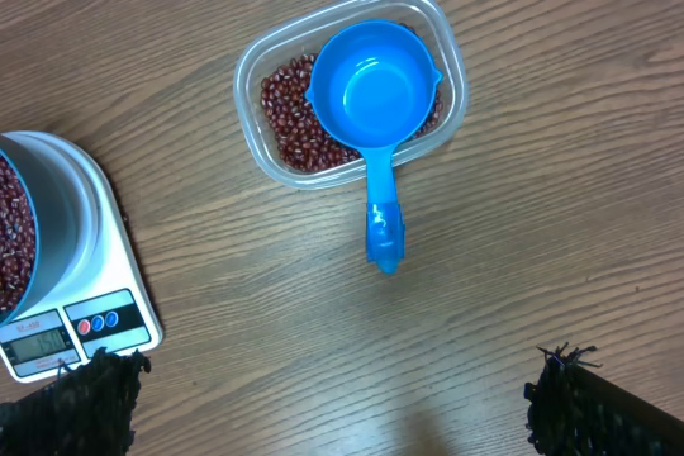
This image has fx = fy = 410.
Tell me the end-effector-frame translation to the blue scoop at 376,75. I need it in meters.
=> right by 0.03 m, up by 0.05 m, forward by 0.27 m
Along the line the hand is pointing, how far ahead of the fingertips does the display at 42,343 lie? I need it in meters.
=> 0.23 m
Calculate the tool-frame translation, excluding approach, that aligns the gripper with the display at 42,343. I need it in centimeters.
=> left by 28 cm, down by 19 cm
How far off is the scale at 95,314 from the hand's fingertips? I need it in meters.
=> 0.36 m
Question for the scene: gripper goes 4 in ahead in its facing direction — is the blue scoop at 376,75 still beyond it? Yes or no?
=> yes
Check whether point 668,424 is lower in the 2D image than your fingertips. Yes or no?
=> yes
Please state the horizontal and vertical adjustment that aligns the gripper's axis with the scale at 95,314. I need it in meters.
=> left by 0.23 m, down by 0.16 m
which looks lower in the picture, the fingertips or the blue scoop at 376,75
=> the fingertips
